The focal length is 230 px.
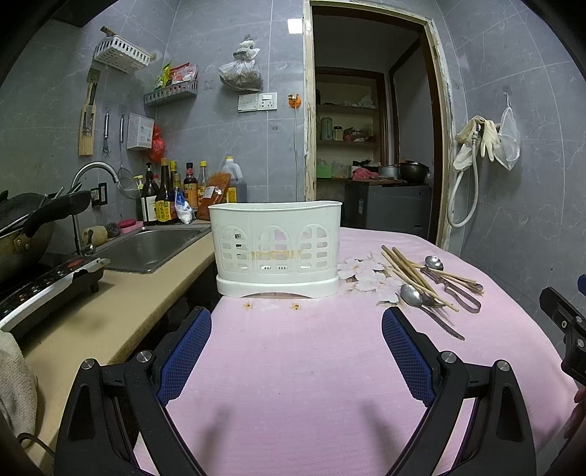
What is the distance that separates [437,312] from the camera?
0.254m

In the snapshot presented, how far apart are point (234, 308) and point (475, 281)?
15.02 inches

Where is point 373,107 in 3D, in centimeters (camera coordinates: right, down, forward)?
(80.2, -142.1, 185.7)

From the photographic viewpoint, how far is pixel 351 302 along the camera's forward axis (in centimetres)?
29.1

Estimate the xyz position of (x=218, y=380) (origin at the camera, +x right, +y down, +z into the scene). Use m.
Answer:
(-0.065, 0.115, 0.162)

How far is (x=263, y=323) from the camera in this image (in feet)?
0.828

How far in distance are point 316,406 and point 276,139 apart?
943 mm

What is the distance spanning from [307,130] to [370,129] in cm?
153.6

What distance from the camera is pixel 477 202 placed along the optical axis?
2.672 ft

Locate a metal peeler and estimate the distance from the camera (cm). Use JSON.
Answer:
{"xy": [460, 291], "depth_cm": 28.5}

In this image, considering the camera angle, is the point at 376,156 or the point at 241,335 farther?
the point at 376,156

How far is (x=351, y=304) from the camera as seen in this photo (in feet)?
0.941

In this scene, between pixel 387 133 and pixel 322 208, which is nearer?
pixel 322 208

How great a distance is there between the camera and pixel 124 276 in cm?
34.2

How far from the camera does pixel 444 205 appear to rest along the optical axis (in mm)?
947

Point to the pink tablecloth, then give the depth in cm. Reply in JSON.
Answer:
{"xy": [293, 366], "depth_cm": 18.4}

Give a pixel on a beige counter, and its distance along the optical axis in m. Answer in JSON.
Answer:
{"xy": [121, 304], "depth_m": 0.255}

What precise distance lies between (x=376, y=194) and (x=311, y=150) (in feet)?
1.877

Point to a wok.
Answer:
[22,227]

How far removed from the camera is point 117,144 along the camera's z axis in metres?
0.618

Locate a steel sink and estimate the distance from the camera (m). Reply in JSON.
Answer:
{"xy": [147, 249], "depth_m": 0.723}

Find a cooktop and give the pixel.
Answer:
[40,289]

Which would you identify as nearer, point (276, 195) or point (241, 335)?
point (241, 335)
